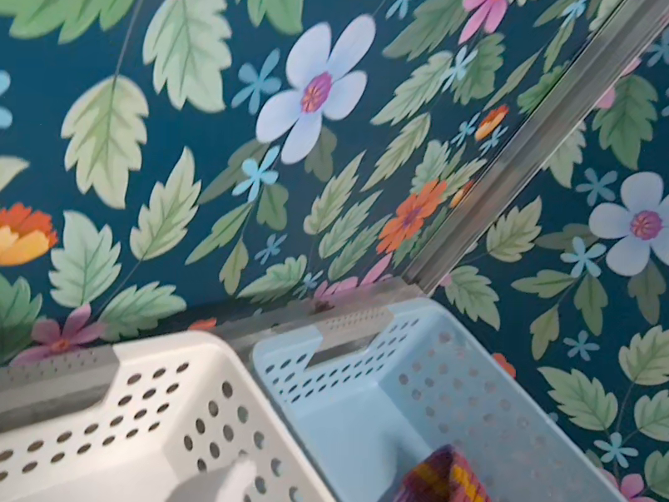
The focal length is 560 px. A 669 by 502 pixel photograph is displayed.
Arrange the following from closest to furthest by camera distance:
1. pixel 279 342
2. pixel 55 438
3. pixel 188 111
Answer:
pixel 55 438 → pixel 188 111 → pixel 279 342

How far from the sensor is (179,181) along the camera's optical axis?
30.6 centimetres

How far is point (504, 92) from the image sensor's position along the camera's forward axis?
1.792ft

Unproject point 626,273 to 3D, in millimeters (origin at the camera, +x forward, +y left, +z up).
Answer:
(626, -272, -25)

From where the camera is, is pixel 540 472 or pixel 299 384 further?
pixel 540 472

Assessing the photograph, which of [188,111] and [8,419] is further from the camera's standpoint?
[188,111]

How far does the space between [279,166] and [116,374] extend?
18.0 centimetres

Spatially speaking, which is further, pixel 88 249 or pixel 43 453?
pixel 88 249

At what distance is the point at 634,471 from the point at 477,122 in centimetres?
37.5

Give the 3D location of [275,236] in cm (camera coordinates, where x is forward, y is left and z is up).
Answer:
(42.4, 4.8, 0.9)

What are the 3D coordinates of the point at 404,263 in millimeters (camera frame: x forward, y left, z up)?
(694, -74, -17)

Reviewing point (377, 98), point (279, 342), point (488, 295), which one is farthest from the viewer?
point (488, 295)

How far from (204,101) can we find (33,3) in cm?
10.3

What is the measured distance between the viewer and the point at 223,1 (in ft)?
0.831

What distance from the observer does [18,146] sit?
216 millimetres

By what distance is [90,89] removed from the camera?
0.746ft

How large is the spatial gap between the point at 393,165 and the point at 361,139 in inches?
2.89

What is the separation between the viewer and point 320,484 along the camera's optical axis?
0.250m

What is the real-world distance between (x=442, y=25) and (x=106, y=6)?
24.7 centimetres

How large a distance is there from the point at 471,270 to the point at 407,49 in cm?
36.4

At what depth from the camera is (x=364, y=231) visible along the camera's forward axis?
1.768ft

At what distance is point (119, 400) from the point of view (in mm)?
252

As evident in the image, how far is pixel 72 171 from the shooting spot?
0.805 feet
